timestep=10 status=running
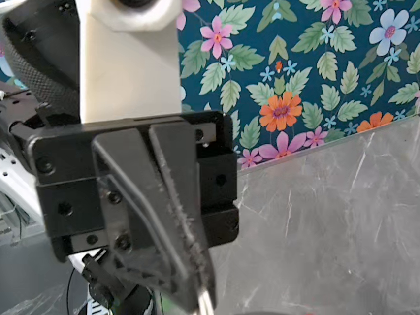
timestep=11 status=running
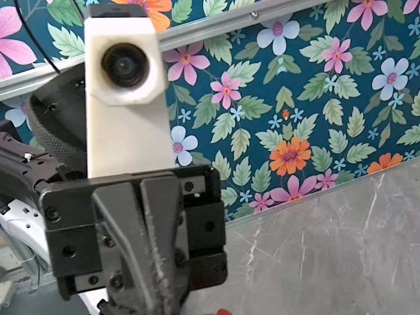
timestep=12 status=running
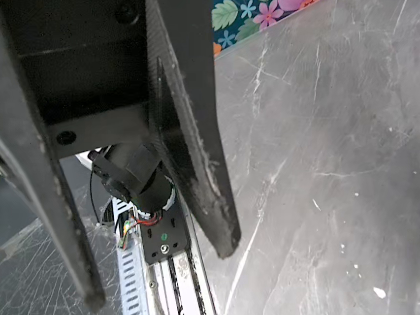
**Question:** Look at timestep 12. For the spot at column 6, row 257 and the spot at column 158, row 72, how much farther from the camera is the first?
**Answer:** 44.8 centimetres

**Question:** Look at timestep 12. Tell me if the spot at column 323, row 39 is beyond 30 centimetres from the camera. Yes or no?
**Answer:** yes

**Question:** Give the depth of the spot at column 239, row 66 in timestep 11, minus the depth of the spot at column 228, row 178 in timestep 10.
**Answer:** 51.3 centimetres

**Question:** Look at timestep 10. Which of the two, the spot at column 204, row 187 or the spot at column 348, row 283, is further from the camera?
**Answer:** the spot at column 348, row 283

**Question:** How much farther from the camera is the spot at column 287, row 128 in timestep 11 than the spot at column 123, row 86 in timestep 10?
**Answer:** 60.9 centimetres

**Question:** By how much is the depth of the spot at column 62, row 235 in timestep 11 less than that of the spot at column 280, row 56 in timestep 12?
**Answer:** 44.2 centimetres

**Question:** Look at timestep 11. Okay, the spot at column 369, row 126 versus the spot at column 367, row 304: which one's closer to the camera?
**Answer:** the spot at column 367, row 304

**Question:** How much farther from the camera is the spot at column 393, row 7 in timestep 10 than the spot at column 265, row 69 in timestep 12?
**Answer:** 12.0 centimetres

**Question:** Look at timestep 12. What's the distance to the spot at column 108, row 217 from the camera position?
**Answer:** 54.0 centimetres

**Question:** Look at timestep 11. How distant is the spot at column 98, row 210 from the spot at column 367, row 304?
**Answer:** 50.1 centimetres

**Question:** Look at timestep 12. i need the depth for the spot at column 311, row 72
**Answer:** 56.6 centimetres

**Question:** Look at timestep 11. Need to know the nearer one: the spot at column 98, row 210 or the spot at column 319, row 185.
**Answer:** the spot at column 98, row 210

